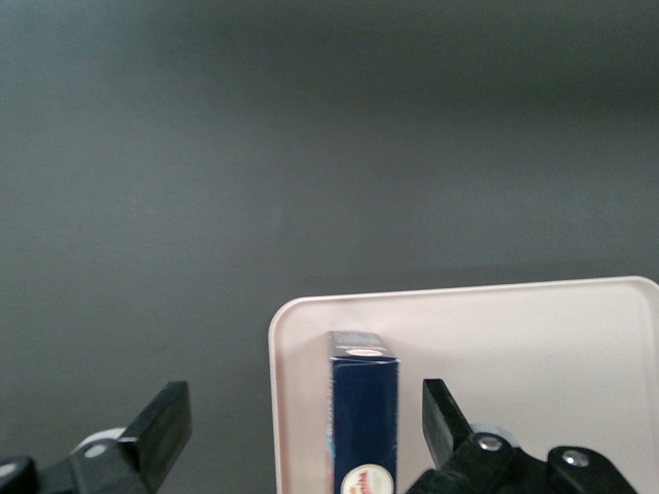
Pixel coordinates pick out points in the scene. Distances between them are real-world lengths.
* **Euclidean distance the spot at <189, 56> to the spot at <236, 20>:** 5.5 cm.
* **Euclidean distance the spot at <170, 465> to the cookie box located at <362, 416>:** 13.1 cm.
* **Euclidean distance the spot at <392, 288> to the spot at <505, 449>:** 26.4 cm.
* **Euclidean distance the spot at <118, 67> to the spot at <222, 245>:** 18.9 cm.
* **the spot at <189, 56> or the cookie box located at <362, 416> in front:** The cookie box located at <362, 416>.
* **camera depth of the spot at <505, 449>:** 10.0 cm.
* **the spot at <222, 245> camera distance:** 35.8 cm.
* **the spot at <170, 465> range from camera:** 13.1 cm.
